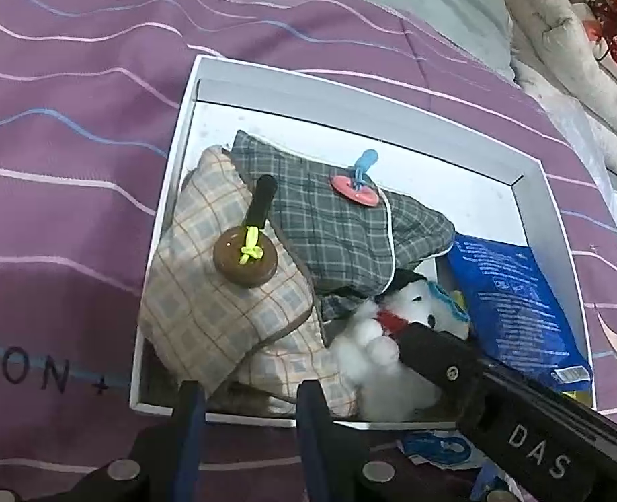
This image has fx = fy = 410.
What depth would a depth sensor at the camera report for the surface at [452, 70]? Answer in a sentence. Its depth is about 33.3 centimetres.
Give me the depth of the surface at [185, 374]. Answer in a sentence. It's about 13.1 centimetres away.
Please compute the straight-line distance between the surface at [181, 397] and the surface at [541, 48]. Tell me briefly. About 80.2 centimetres, straight-line.
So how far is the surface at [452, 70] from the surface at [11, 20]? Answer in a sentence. I get 35.2 centimetres.
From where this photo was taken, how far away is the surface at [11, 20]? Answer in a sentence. The depth is 19.4 centimetres.
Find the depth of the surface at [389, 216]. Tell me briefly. Estimated at 20.0 centimetres.
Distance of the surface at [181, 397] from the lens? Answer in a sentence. That's 10.2 centimetres.
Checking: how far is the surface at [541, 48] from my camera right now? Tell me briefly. Around 60.5 centimetres.
